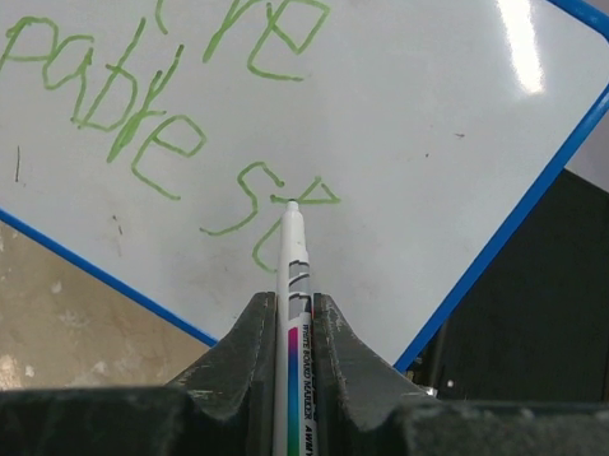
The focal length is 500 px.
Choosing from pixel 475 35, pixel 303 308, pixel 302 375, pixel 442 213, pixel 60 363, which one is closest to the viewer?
pixel 302 375

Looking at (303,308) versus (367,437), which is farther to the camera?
(303,308)

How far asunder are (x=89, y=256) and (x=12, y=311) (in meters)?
0.205

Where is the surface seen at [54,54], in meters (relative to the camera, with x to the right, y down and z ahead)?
(-0.113, -0.078, 0.226)

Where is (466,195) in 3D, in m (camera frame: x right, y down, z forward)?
(0.070, -0.014, 0.216)

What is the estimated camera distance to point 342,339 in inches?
4.08

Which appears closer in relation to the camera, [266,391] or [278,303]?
[266,391]

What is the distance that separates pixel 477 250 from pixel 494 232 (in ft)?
0.035

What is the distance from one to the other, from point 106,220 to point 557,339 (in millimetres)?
434

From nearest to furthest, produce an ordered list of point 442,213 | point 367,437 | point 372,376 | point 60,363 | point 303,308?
point 367,437 → point 372,376 → point 303,308 → point 442,213 → point 60,363

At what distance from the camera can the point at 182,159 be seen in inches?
9.11

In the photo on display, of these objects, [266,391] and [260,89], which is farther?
[260,89]

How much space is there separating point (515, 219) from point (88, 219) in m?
0.200

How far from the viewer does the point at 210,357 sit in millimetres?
94

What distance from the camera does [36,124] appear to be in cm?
23.6

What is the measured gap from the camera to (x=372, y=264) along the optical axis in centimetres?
23.0

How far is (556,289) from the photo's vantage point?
500 millimetres

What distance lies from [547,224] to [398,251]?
361mm

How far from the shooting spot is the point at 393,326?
0.775ft

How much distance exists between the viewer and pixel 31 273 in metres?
0.414

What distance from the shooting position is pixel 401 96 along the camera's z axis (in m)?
0.210

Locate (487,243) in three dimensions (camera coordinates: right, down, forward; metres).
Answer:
(0.080, 0.007, 0.220)

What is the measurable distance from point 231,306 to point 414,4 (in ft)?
0.517
